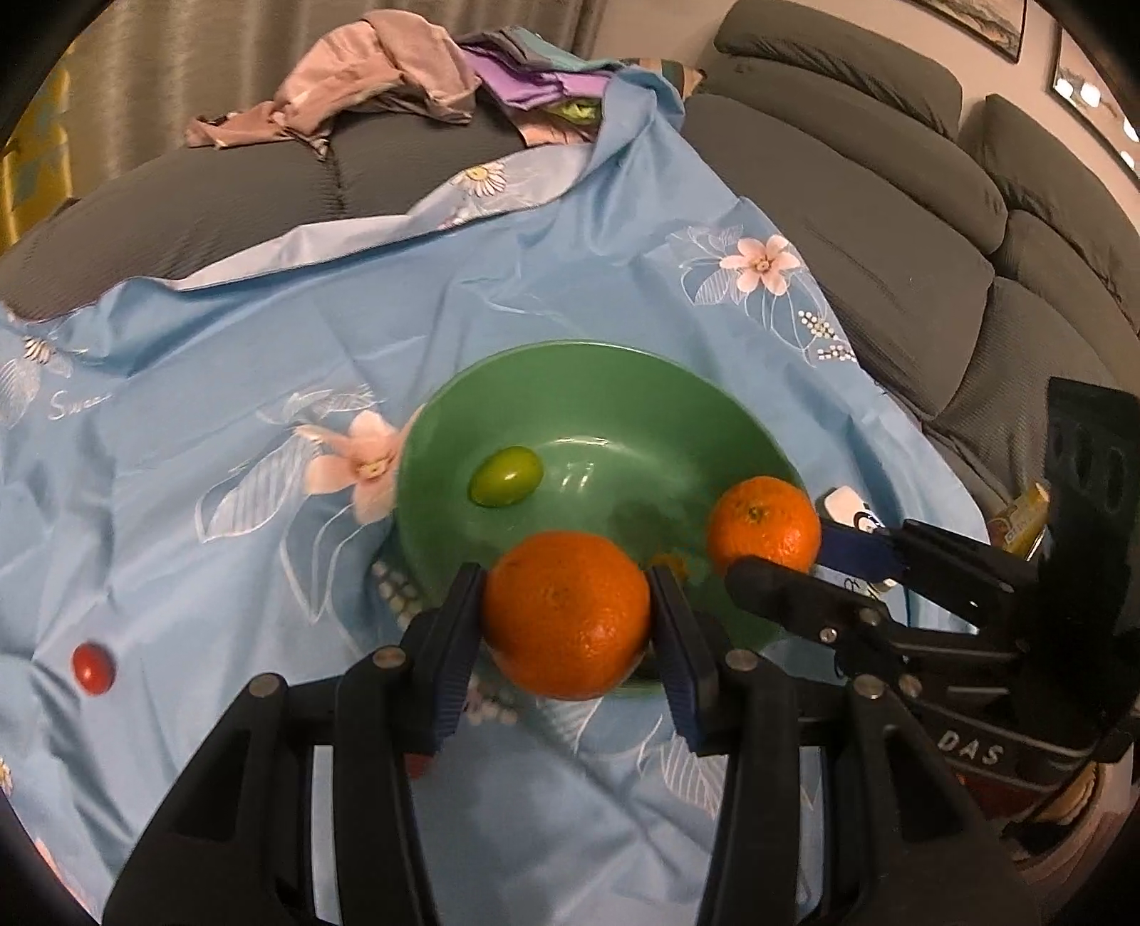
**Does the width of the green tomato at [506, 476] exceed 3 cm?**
yes

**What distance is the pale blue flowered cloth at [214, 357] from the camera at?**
30.6 cm

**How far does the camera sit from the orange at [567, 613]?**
9.3 cm

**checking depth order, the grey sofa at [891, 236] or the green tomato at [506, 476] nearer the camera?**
the green tomato

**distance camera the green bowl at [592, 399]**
28.7 cm

